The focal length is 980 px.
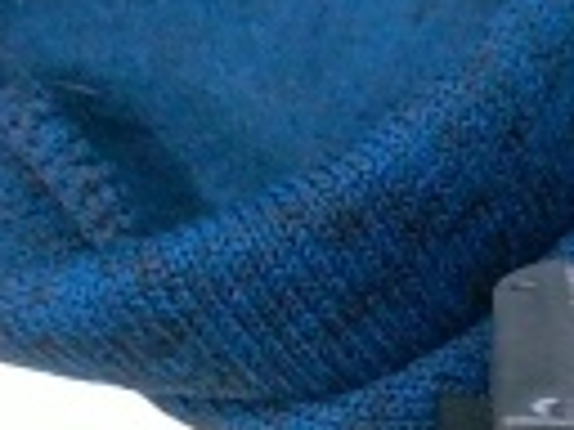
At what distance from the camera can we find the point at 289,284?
9.9 cm

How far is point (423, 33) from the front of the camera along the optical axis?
138 mm

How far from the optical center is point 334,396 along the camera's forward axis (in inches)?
4.00

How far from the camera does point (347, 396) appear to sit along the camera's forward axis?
101 millimetres

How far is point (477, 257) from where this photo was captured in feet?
0.35

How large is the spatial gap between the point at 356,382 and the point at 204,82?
0.06m

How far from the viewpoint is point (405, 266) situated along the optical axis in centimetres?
10.3

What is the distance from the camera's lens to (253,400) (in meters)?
0.10

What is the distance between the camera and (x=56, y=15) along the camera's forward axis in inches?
6.56

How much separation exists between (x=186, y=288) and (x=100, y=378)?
0.045 ft

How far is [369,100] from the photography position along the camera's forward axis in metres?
0.13

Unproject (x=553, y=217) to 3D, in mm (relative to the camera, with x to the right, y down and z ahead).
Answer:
(32, 0, 113)

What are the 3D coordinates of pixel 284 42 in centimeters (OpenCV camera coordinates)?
(0.0, -2.5, 14.8)

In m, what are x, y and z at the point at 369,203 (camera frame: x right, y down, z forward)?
(0.009, -0.001, 0.099)
